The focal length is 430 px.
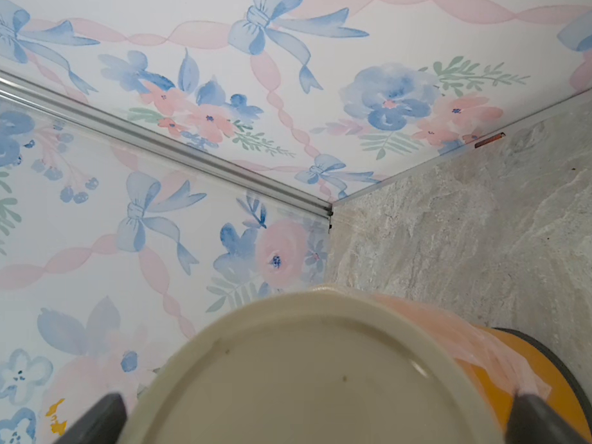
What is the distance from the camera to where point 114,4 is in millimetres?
559

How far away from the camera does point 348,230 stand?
89.8 cm

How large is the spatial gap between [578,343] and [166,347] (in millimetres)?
643

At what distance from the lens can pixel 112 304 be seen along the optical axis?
2.560 ft

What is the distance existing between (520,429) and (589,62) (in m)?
0.54

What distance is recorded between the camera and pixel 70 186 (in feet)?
2.57

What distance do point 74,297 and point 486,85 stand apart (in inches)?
27.85

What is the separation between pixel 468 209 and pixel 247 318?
601 millimetres

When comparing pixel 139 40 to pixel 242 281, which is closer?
pixel 139 40

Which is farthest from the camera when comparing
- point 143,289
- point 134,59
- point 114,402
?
point 143,289

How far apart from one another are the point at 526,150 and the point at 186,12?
19.07 inches

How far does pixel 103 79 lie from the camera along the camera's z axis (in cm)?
71.4

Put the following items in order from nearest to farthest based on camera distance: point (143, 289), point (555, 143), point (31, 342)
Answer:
point (555, 143), point (31, 342), point (143, 289)

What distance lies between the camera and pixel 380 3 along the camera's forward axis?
1.550ft

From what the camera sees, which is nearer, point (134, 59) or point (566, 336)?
point (566, 336)

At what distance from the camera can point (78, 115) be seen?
0.79 m

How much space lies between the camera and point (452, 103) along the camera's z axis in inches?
23.58

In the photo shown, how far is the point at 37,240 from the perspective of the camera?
742mm

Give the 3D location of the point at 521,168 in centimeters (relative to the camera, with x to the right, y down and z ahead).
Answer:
(30.9, -7.0, 56.1)

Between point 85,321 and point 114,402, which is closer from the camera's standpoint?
point 114,402

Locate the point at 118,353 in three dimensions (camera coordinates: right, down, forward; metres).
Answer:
(-0.290, 0.198, 0.770)

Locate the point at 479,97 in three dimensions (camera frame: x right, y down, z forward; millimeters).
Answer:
(260, -164, 575)

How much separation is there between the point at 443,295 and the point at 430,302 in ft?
0.09
